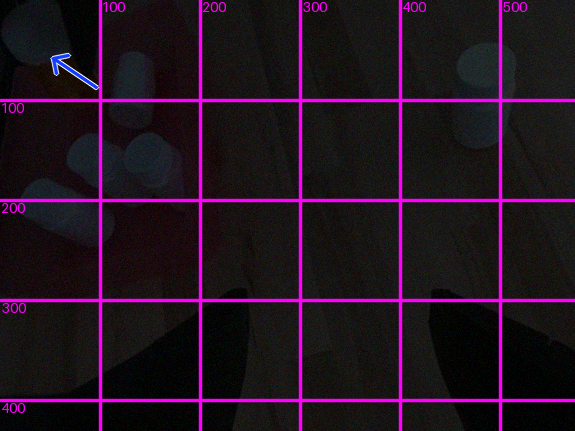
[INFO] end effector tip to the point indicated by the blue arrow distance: 27.6 centimeters
